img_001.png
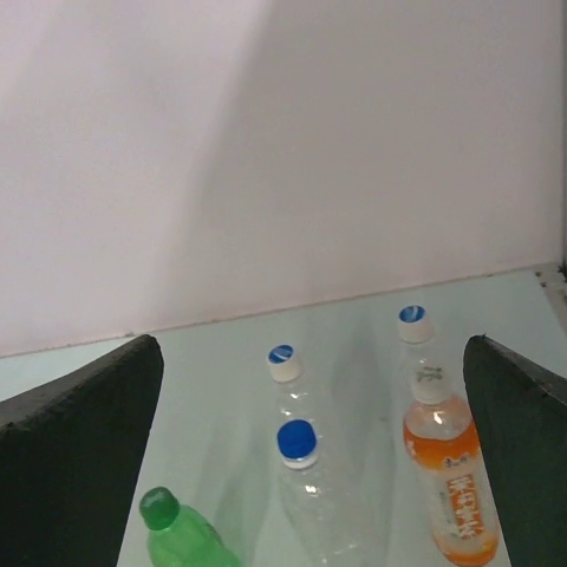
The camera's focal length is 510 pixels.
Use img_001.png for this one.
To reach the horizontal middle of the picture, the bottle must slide right.
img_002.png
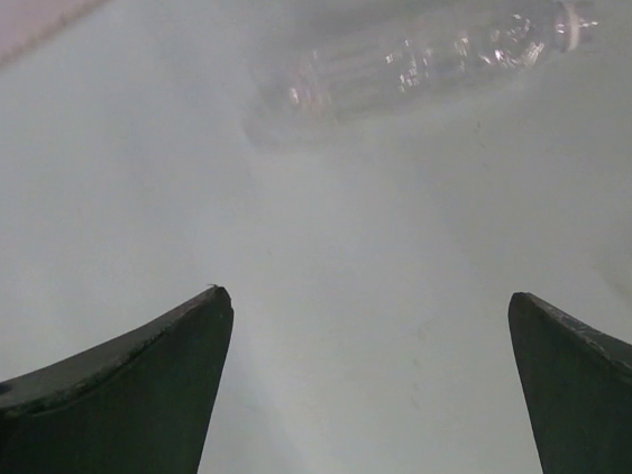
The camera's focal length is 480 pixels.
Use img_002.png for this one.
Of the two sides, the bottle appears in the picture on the right.
